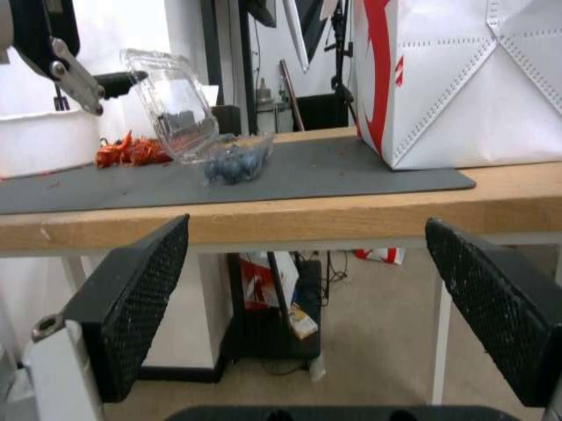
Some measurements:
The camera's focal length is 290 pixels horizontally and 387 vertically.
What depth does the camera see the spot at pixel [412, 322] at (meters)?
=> Looks like 1.40 m.
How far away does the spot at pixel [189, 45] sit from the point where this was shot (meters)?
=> 1.01 m.
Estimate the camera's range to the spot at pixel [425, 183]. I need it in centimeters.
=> The camera is 27 cm from the spot at pixel [425, 183].
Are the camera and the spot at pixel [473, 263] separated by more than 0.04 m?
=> Yes.
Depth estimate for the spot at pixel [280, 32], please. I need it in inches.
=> Depth: 105 in.
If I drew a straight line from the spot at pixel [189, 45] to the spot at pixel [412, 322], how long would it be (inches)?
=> Straight line: 53 in.
